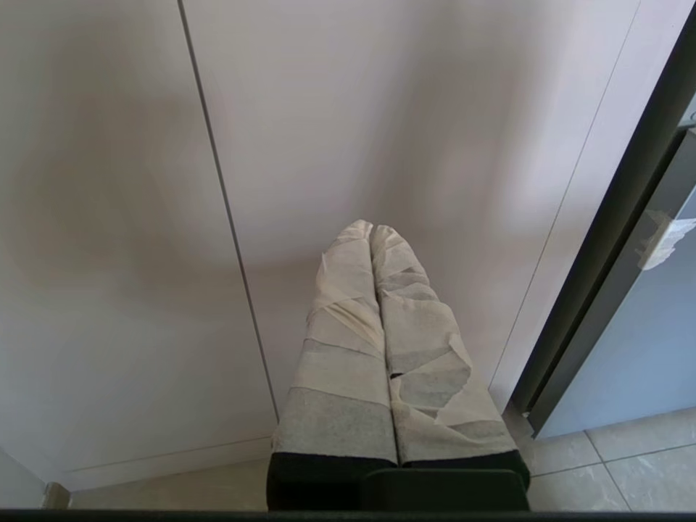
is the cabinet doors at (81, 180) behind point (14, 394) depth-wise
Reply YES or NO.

NO

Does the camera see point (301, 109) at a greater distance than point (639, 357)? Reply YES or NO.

NO

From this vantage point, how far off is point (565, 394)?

Roughly 945 mm.

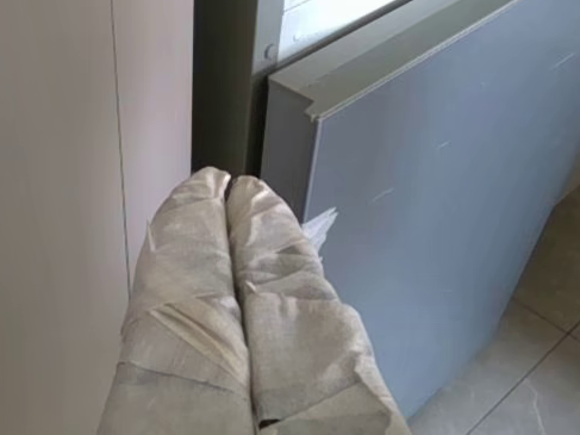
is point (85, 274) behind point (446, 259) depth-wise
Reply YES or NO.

NO

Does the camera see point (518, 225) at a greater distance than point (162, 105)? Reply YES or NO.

YES

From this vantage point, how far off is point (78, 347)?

Roughly 602 mm.

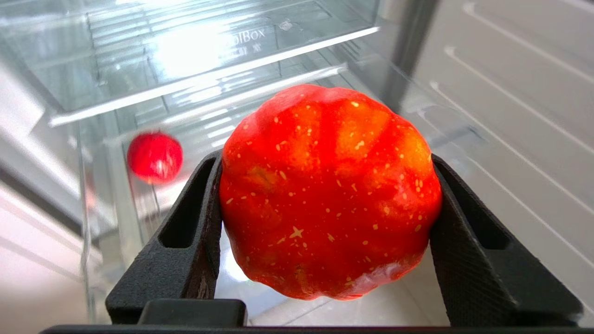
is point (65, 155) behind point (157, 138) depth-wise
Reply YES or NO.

NO

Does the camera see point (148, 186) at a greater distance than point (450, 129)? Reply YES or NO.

YES

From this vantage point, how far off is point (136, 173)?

Roughly 476 mm.

